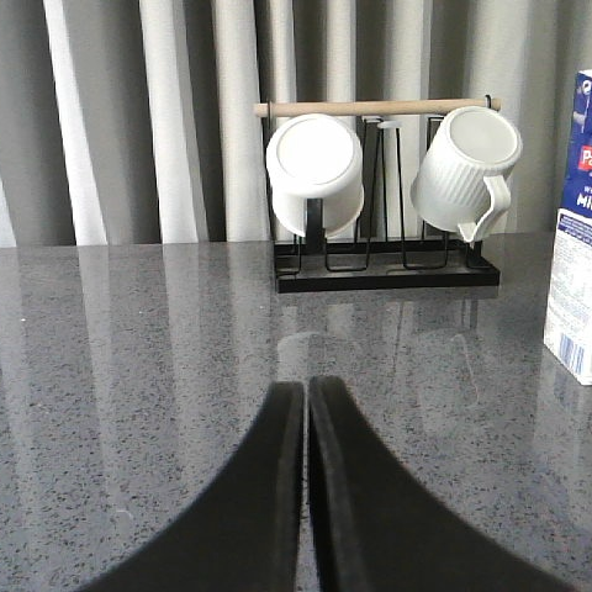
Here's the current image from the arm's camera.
What gripper opening do I need for the cup at column 460, row 194? Report lengths in meters.
0.084
What depth would a depth sensor at the camera report for the cup at column 460, row 194? Report lengths in meters.
0.547
